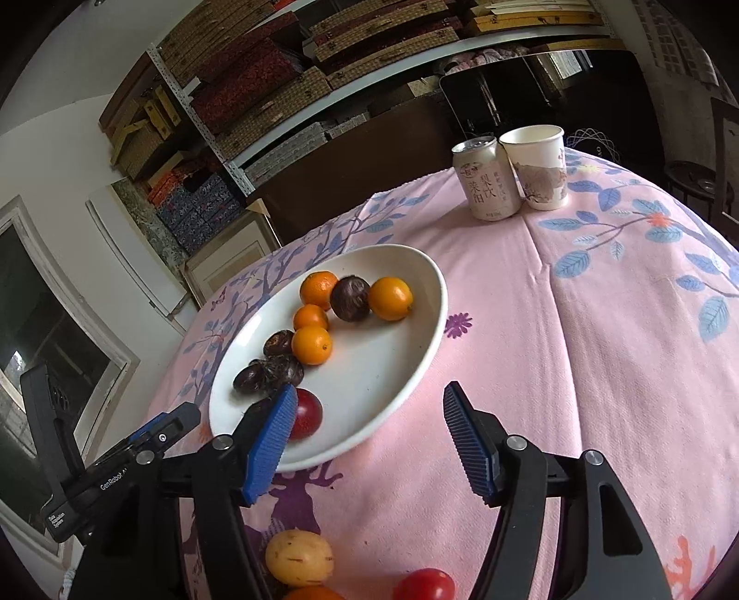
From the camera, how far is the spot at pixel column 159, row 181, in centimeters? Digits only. 110.9
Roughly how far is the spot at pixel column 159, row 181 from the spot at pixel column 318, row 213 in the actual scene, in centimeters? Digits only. 99.0
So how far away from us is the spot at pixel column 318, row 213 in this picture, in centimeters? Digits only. 112.2
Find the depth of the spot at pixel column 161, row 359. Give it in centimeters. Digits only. 112.4
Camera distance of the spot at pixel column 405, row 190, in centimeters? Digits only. 48.7
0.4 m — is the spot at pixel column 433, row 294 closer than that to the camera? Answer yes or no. Yes
